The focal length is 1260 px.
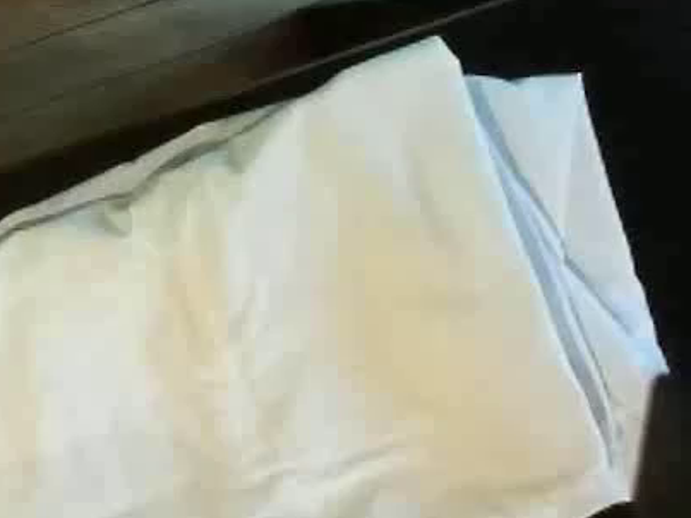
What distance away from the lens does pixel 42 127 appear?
1428mm

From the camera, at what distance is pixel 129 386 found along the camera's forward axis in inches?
23.25

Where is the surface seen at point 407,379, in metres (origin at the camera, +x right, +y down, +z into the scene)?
(0.027, 0.058, 0.621)

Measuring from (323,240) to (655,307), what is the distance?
181mm

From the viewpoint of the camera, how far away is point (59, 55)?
4.659ft

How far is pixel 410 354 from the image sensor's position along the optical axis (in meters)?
0.617

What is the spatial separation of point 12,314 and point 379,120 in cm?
18.8

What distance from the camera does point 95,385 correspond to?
0.584 metres

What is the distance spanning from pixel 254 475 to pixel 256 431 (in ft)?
0.073

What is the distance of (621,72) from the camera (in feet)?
2.110

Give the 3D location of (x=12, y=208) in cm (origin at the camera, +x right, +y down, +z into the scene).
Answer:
(-15.4, -2.4, 56.8)

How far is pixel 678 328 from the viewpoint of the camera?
67.5 cm

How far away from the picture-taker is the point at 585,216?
0.637m

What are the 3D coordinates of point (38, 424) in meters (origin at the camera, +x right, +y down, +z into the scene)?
(-0.144, 0.078, 0.578)

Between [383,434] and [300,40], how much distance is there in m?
0.935

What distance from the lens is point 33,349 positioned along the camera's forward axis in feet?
1.864
